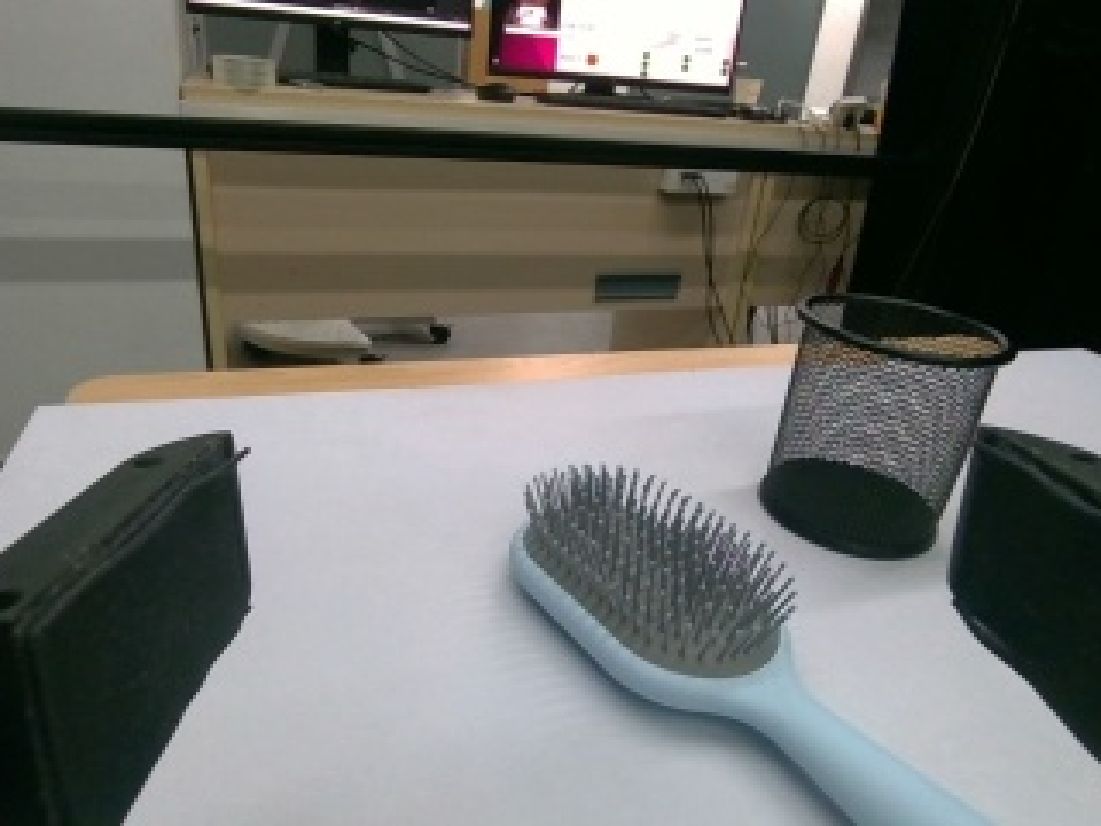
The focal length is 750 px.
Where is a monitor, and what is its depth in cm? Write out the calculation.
Pixel: (607, 43)
Edge pixels: (490, 46), (738, 46)
Size in pixels = 738 - 490 = 248 px
Real size ≈ 59.4 cm
Distance from the camera = focal length × real size / size in pixels = 750 × 59.4 / 248 = 179.6 cm
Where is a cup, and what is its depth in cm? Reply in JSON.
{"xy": [896, 363], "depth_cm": 29.4}
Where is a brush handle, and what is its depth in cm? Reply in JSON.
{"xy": [875, 786], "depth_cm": 20.2}
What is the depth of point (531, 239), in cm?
154.2
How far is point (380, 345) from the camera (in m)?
2.18
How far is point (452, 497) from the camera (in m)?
0.35
